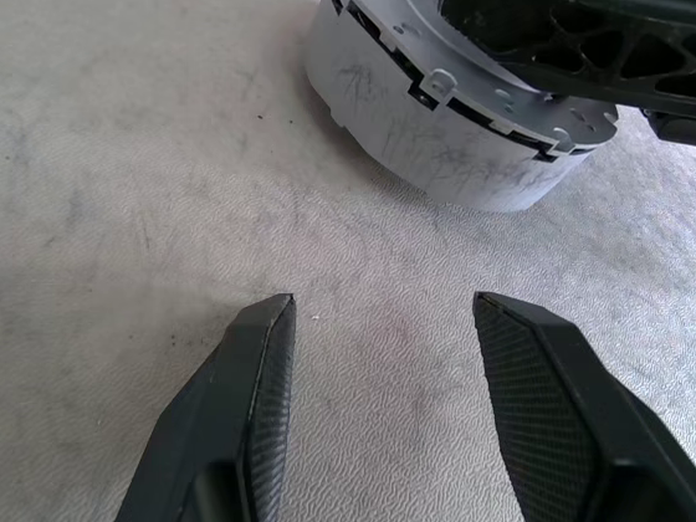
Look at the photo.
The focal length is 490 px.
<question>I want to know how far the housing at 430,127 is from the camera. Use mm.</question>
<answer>123 mm</answer>
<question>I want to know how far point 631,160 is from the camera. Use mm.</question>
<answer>220 mm</answer>
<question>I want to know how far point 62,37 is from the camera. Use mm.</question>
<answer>117 mm</answer>
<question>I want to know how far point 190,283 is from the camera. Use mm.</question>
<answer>100 mm</answer>
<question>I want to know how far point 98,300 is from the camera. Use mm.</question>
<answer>91 mm</answer>
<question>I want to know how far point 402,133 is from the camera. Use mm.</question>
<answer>129 mm</answer>
